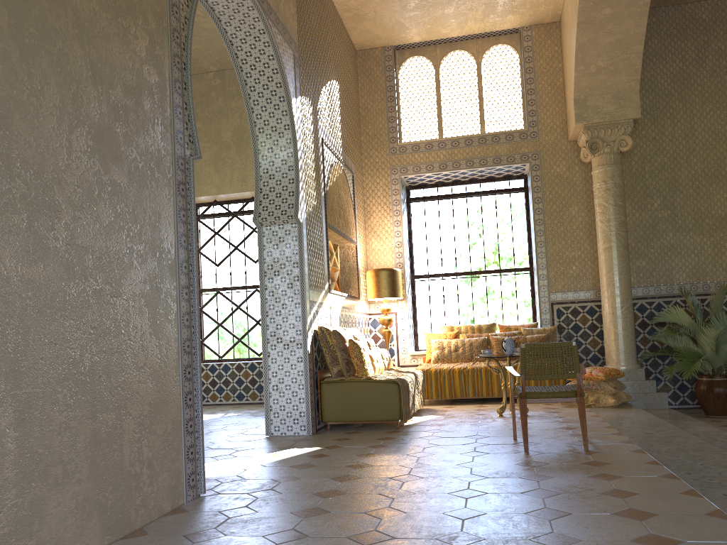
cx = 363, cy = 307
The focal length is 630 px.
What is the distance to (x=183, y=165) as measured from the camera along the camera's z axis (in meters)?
5.75

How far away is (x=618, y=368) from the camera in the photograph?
39.6ft

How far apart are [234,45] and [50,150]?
5288mm

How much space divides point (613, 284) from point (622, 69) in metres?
4.05

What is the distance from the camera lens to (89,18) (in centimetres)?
448

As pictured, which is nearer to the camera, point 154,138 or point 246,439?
point 154,138

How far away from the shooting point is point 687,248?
42.0ft

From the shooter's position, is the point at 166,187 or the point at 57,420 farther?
the point at 166,187

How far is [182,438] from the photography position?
544cm

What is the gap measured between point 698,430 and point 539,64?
8.41 meters

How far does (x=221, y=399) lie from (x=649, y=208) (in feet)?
33.7

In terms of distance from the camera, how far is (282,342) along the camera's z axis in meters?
9.22

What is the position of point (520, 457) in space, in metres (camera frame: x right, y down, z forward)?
(1.67, 1.60, 6.71)

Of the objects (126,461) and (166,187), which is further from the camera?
(166,187)

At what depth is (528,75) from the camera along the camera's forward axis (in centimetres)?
1359

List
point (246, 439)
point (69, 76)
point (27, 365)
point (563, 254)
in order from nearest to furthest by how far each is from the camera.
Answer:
point (27, 365), point (69, 76), point (246, 439), point (563, 254)

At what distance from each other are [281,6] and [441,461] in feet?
22.0

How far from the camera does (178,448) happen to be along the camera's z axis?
5.36 metres

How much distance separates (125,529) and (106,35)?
3.64 metres

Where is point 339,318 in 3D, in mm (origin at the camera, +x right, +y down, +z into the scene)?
(-428, 205, 11302)

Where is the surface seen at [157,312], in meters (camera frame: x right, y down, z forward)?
(-1.69, 0.04, 5.16)

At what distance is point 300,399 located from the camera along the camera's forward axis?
913 centimetres

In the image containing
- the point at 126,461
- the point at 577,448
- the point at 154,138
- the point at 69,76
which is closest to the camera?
the point at 69,76
